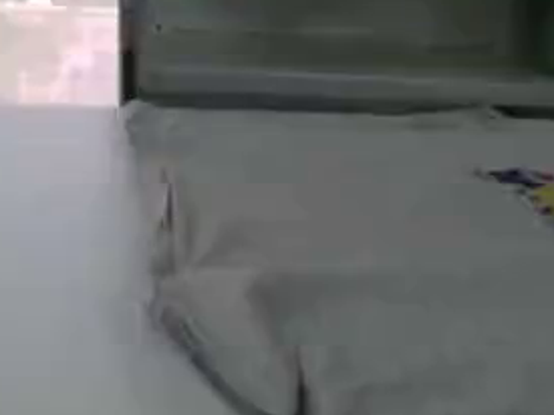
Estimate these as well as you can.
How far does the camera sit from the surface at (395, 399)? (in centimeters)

25

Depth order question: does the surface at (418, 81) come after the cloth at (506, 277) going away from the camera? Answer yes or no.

Yes.

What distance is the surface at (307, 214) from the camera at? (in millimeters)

415

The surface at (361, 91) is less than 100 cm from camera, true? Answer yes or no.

No.

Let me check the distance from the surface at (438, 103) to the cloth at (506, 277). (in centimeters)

99

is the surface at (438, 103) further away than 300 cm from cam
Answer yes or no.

No.

